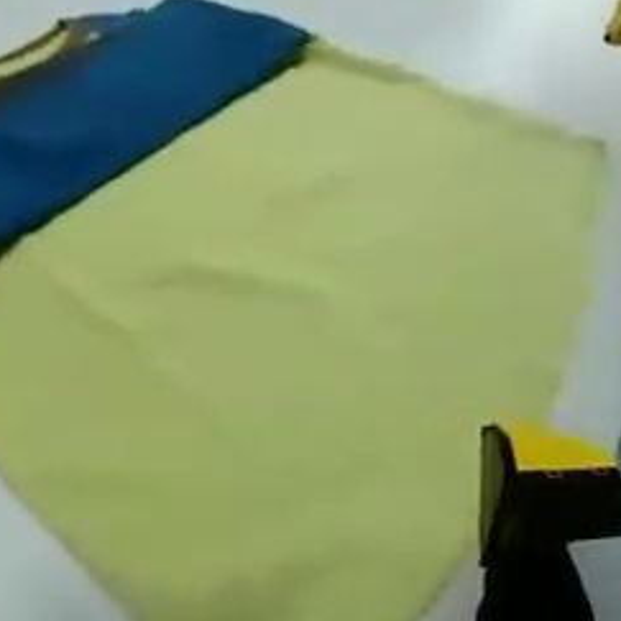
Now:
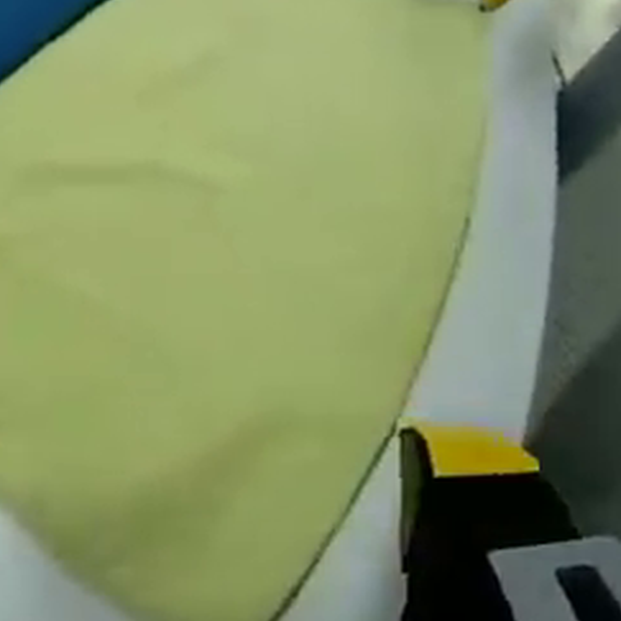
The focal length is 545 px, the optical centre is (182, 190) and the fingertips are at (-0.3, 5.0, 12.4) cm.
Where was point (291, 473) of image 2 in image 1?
[362, 596]
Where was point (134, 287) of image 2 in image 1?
[248, 400]
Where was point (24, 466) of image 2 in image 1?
[115, 547]
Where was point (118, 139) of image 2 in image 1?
[254, 247]
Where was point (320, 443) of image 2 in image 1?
[389, 576]
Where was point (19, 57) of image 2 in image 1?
[160, 139]
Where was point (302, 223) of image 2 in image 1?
[413, 363]
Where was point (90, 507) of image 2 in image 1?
[173, 589]
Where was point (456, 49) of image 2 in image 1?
[572, 197]
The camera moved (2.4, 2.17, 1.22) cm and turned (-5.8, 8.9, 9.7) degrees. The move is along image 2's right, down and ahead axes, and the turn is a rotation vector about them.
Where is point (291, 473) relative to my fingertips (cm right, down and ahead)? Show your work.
In image 1: (362, 596)
Lens distortion: too large to triangulate
Estimated depth ~ 13.8 cm
Right of the camera ~ 3.1 cm
Down from the camera ~ 8.1 cm
From the fingertips = (right, down, depth) - fingertips = (3.1, 8.1, 13.8) - (-0.3, 5.0, 12.4) = (3.4, 3.1, 1.4) cm
Between the fingers? no
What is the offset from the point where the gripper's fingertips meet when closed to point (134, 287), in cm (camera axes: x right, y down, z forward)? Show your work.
In image 1: (248, 400)
Lens distortion: too large to triangulate
Estimated depth ~ 18.7 cm
Right of the camera = (x - centre x) * depth / focal length = (134 - 182) * 18.7 / 545 = -1.6 cm
Down from the camera = (y - centre y) * depth / focal length = (287 - 190) * 18.7 / 545 = 3.3 cm
From the fingertips = (right, down, depth) - fingertips = (-1.6, 3.3, 18.7) - (-0.3, 5.0, 12.4) = (-1.3, -1.7, 6.3) cm
Between the fingers? no
